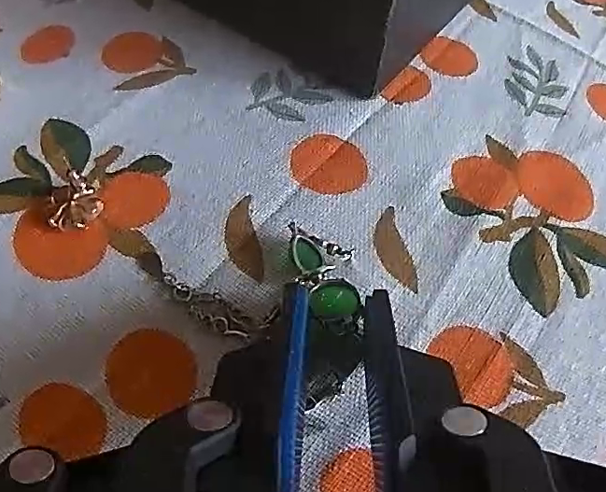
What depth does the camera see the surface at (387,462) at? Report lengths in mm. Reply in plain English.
The z-distance from the camera to the surface at (387,462) is 79 mm.
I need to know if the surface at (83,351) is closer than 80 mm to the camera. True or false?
false
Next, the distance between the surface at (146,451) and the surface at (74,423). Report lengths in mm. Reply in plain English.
The surface at (74,423) lies at a distance from the surface at (146,451) of about 51 mm.
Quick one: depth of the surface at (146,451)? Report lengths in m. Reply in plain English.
The surface at (146,451) appears at a camera distance of 0.075 m.
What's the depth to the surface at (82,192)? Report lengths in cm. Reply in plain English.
The surface at (82,192) appears at a camera distance of 14.4 cm.
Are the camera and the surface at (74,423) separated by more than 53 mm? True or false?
true
